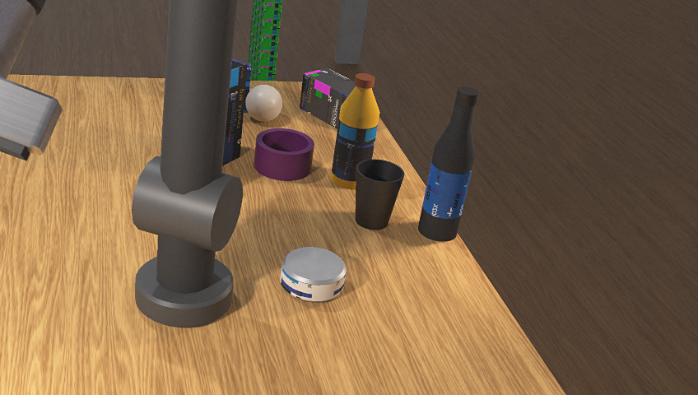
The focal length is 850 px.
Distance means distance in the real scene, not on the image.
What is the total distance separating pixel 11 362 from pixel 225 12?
0.446m

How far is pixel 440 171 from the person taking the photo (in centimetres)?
121.9

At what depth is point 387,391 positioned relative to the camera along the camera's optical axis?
38.15 inches

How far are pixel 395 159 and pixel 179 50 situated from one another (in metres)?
0.666

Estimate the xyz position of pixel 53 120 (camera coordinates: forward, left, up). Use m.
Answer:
(0.542, 0.189, 0.049)

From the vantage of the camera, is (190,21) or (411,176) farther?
(411,176)

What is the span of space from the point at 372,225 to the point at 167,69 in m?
0.463

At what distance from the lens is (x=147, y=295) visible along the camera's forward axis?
1.009 meters

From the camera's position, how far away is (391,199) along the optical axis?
1248 millimetres

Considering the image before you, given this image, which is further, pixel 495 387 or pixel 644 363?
pixel 644 363

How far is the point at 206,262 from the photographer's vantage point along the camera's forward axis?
1.012 m

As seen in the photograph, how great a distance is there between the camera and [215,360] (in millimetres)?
974

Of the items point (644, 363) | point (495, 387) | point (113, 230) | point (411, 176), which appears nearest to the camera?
point (495, 387)

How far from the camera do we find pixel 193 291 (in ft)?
3.351

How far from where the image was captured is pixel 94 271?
1.091m

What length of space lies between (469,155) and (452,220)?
0.108 meters

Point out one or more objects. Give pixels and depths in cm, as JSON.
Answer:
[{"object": "cup", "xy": [376, 192], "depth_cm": 123.2}, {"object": "ball", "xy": [263, 103], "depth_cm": 150.8}, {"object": "bottle", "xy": [355, 132], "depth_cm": 132.3}]

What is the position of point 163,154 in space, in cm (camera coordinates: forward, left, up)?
(94.9, 20.7, 4.8)
